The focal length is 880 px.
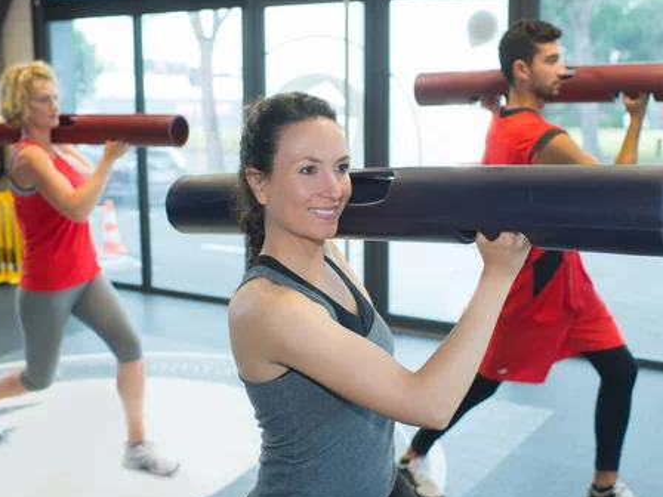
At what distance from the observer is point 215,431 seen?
3633mm

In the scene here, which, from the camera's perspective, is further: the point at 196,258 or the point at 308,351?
the point at 196,258

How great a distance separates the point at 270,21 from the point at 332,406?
445cm

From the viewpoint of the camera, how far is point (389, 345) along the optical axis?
1.57 metres

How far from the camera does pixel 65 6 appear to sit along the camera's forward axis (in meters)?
6.53

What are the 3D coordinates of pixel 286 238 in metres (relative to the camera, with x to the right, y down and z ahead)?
(-0.08, -0.02, 1.49)

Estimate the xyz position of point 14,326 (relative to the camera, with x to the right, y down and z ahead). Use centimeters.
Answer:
(-194, 48, 542)

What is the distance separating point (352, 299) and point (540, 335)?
1.31 metres

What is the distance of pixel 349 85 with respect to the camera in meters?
5.16

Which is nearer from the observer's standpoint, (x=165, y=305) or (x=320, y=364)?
(x=320, y=364)

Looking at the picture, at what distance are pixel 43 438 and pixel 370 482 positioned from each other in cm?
239

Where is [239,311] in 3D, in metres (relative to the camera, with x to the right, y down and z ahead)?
(-0.15, 0.10, 1.44)

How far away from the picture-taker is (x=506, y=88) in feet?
9.44

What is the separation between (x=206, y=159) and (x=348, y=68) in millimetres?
1745

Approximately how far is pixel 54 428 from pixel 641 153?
3.17 metres

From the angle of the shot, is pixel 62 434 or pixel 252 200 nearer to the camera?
pixel 252 200

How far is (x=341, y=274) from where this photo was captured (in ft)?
5.40

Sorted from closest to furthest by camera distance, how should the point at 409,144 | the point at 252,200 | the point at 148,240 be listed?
1. the point at 252,200
2. the point at 409,144
3. the point at 148,240

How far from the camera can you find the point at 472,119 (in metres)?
5.03

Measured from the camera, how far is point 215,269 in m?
6.80

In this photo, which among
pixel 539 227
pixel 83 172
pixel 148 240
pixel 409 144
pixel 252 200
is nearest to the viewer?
pixel 539 227

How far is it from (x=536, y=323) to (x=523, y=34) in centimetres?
89

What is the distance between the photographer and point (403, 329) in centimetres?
528
